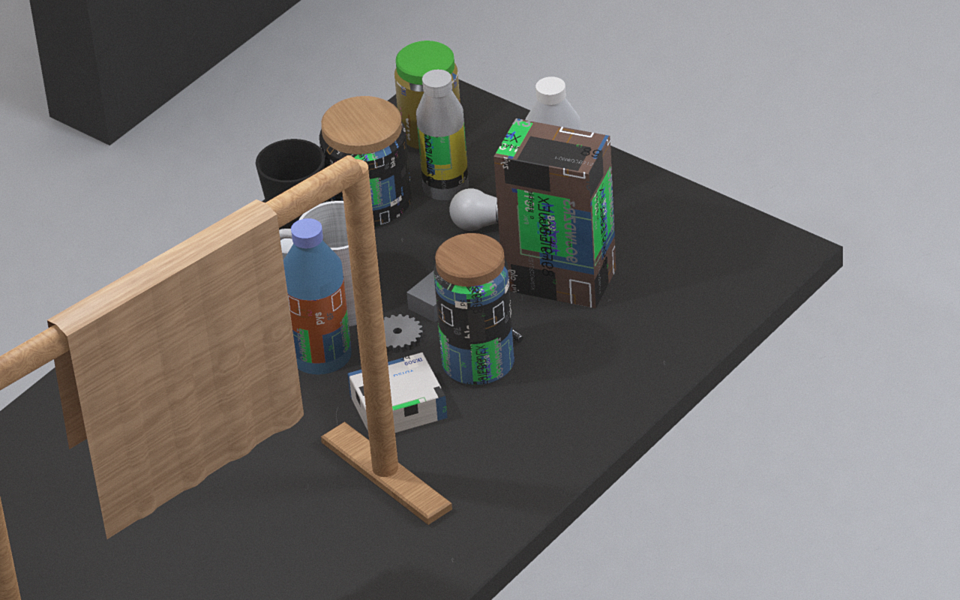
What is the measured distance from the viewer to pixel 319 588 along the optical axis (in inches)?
132.43

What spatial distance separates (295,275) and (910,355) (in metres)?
1.336

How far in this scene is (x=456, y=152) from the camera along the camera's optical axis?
3.751m

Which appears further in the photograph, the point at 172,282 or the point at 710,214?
the point at 710,214

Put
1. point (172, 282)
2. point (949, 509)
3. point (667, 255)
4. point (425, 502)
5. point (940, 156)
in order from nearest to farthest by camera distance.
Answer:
point (172, 282) → point (425, 502) → point (667, 255) → point (949, 509) → point (940, 156)

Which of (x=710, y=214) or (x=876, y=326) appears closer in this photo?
(x=710, y=214)

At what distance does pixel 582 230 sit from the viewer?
11.739 feet

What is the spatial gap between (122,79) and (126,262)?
30.1cm

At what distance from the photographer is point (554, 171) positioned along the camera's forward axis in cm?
354.1

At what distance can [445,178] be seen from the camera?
376.7 cm

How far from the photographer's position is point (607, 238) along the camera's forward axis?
3633mm

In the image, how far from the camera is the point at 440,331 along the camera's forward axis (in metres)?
3.542

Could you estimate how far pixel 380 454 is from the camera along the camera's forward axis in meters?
3.436

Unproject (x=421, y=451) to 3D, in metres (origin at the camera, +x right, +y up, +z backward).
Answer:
(-0.056, -0.146, -3.497)

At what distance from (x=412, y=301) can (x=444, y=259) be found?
166mm

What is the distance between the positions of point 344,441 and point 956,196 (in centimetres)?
159.8

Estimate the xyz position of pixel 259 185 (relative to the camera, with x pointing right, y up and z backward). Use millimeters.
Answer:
(-304, 158, -4974)

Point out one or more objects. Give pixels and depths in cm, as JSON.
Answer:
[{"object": "bottle", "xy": [441, 138], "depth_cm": 373.2}]
